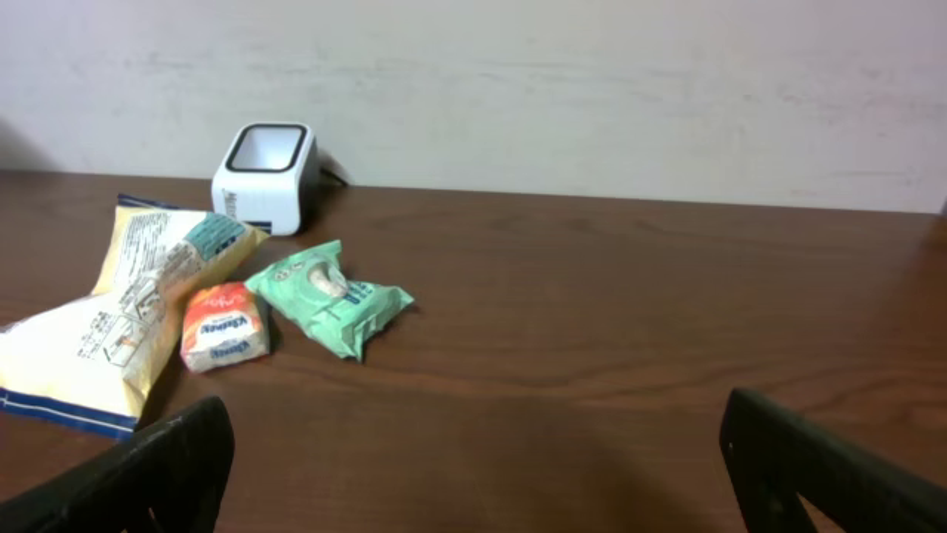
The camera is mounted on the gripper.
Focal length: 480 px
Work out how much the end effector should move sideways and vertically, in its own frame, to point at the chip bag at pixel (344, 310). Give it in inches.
Move 3.5 inches left and 3.9 inches down.

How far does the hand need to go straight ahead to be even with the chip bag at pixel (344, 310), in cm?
About 22.2 centimetres.

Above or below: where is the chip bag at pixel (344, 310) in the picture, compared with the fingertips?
In the picture, the chip bag at pixel (344, 310) is above the fingertips.

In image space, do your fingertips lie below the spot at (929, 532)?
No.

